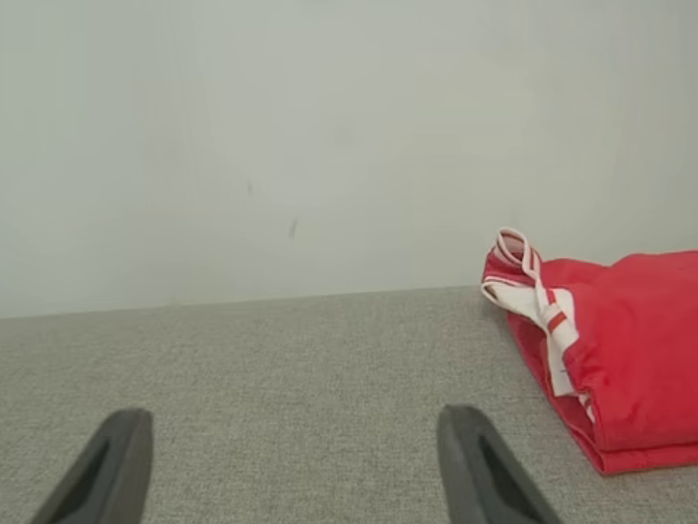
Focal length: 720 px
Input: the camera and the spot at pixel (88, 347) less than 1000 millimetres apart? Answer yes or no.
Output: yes
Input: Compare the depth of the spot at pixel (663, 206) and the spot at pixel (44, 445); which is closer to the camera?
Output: spot at pixel (44, 445)
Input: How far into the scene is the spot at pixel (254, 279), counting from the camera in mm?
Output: 609
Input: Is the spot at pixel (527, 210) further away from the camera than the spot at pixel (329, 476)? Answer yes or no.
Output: yes
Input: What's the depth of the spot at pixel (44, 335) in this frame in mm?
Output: 418
